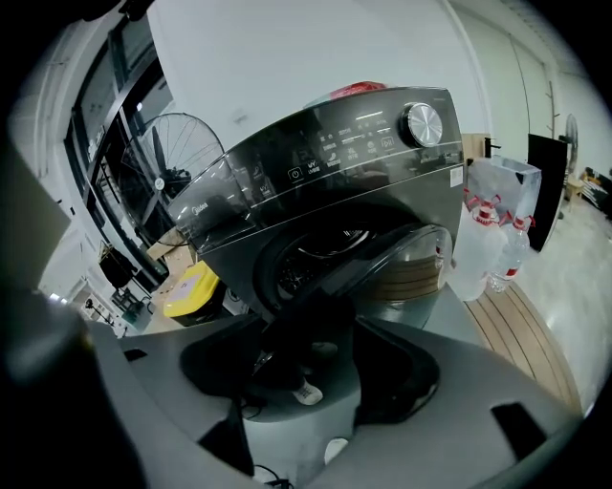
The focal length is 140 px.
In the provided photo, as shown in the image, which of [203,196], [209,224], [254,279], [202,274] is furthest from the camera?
[202,274]

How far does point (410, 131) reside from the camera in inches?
5.32

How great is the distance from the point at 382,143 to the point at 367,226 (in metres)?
0.127

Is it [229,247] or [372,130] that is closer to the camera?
[372,130]

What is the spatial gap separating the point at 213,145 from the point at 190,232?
1.996 feet

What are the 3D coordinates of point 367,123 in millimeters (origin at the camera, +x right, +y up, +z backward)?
(77, 157, -144)

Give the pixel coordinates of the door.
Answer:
(403,257)

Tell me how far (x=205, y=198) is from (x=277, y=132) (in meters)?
0.161

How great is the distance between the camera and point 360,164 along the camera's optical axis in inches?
6.77

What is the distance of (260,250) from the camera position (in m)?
0.265

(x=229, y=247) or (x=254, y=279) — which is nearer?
(x=229, y=247)

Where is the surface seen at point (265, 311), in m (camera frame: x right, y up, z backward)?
(-0.126, -0.198, -0.408)

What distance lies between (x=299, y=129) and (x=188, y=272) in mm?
871

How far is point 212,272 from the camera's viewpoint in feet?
1.937

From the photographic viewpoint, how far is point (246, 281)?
326 mm

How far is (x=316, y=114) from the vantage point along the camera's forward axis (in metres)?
0.141

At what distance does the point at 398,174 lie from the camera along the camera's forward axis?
0.579ft

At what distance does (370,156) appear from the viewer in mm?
165
